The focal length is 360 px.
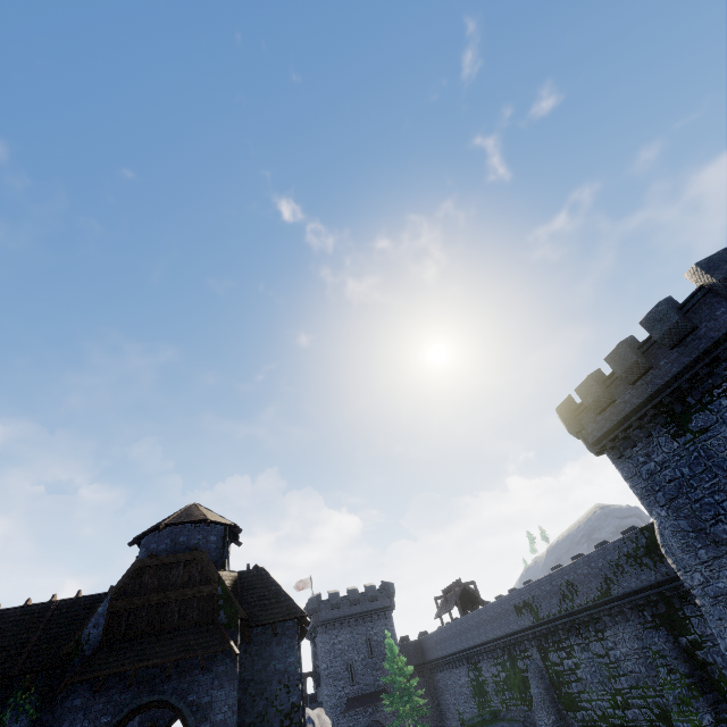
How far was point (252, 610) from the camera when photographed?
63.3 ft

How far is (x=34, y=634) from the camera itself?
1731 cm

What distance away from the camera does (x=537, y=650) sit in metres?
29.3

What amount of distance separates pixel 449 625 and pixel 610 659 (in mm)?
22182

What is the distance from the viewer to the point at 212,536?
22000mm

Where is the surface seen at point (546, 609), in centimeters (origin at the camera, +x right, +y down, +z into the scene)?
(1399, 1875, 2772)

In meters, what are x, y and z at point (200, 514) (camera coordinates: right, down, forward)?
(-10.25, 9.47, 22.86)

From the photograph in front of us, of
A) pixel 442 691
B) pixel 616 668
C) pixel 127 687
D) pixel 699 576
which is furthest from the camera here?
pixel 442 691

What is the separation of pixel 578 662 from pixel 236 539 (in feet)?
83.8

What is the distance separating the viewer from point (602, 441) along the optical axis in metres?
20.0

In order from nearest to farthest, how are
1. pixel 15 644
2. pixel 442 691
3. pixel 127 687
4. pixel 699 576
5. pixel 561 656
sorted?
pixel 127 687
pixel 699 576
pixel 15 644
pixel 561 656
pixel 442 691

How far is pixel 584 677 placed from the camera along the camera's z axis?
25188mm

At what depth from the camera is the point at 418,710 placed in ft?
118

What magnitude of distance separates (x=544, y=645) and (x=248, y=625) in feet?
80.2

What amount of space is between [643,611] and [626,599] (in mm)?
897

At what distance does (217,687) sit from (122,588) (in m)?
6.02

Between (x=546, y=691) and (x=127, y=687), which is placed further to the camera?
(x=546, y=691)

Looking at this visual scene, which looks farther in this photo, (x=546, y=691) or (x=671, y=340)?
(x=546, y=691)

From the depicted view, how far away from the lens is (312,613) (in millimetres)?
46531

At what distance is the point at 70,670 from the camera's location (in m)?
14.3

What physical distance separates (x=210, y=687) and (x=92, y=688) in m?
4.39

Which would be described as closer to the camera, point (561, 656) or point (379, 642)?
point (561, 656)

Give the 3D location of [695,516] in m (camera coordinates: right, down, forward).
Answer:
(14.74, 6.78, 16.12)
